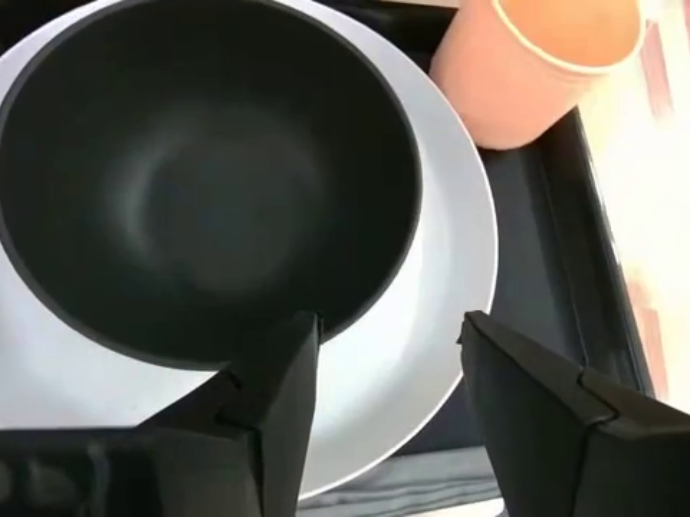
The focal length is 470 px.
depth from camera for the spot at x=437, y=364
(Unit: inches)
9
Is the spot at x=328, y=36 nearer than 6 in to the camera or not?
no
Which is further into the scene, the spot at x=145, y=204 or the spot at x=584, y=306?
spot at x=584, y=306
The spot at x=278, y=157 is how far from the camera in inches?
9
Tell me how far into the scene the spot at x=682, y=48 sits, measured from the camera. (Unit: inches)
15
